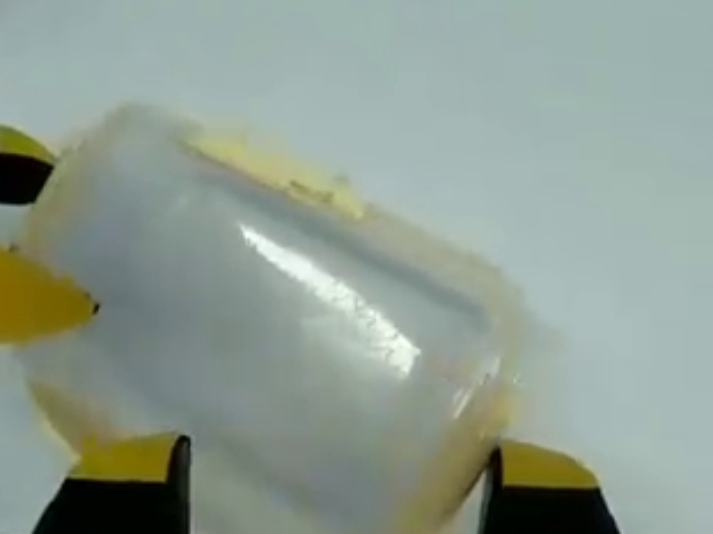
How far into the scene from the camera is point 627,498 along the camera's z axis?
0.521 ft

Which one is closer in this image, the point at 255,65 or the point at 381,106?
the point at 381,106

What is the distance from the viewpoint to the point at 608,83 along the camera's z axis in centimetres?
19.8

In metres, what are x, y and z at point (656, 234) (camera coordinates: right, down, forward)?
(0.129, -0.010, 0.179)

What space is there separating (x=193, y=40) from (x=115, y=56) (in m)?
0.063

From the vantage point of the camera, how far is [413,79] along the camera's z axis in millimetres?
219

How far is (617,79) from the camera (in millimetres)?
197

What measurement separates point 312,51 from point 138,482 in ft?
0.723

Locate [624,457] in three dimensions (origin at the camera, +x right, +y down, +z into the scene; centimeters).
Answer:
(10.8, 8.0, 16.3)

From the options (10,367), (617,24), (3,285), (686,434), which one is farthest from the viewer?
(10,367)

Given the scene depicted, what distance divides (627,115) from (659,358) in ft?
0.361

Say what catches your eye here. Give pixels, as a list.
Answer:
- container (276,333)
- yellow latch (276,170)

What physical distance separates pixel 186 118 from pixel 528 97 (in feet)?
0.583

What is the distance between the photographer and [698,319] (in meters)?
0.167

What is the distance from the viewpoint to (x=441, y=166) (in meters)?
0.207

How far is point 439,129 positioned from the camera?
21.0cm

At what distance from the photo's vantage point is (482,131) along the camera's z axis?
0.206 metres

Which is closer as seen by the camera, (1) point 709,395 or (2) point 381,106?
(1) point 709,395
